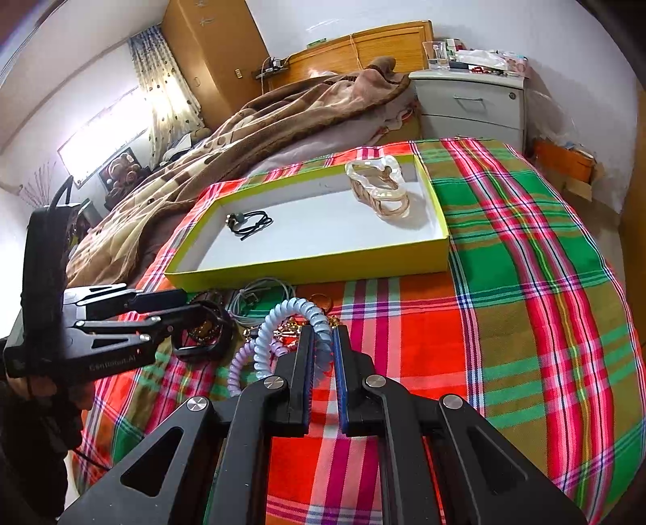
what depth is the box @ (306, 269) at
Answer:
About 18.9 cm.
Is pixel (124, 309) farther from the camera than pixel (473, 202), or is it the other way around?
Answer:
That's pixel (473, 202).
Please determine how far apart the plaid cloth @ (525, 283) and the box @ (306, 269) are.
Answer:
Close to 17.0 cm.
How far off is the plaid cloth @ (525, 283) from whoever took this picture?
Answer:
13.9 cm, roughly.
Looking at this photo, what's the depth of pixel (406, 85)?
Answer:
I'd say 65.6 cm.
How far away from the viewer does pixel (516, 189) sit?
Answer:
Depth: 20.4 cm.
